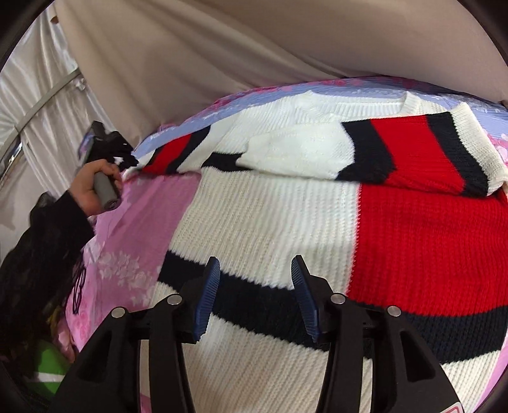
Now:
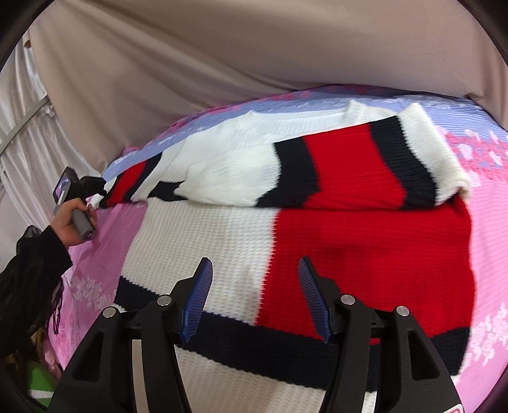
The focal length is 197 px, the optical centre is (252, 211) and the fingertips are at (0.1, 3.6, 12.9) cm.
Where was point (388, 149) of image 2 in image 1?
[445, 141]
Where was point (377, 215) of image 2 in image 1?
[445, 197]
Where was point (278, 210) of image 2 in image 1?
[359, 185]
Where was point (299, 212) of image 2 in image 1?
[381, 188]
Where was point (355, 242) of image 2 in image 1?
[431, 220]
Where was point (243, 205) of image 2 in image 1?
[322, 177]
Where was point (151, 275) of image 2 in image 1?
[211, 248]
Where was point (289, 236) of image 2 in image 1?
[375, 210]
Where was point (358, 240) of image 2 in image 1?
[434, 218]
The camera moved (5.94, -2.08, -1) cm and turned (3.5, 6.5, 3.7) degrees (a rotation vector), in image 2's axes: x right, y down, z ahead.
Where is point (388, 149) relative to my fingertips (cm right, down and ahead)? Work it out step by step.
In image 1: (445, 141)
Lens distortion: too large to triangulate
Estimated depth: about 19.2 cm
Right of the camera: about 16.9 cm
Down from the camera: about -7.6 cm
From the fingertips = (right, down, depth) - fingertips = (16.9, -7.6, 19.2) - (0.1, 3.6, 12.9) = (16.8, -11.2, 6.3) cm
Would closing now pinch that exact spot? no
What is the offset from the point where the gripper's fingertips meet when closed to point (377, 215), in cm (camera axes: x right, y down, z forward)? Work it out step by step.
In image 1: (445, 197)
Lens distortion: too large to triangulate
Estimated depth: about 15.4 cm
Right of the camera: about 11.4 cm
Down from the camera: about 0.4 cm
From the fingertips = (right, down, depth) - fingertips = (11.4, 0.4, 15.4) - (0.1, 3.6, 12.9) = (11.3, -3.2, 2.5) cm
Would closing now pinch that exact spot? no
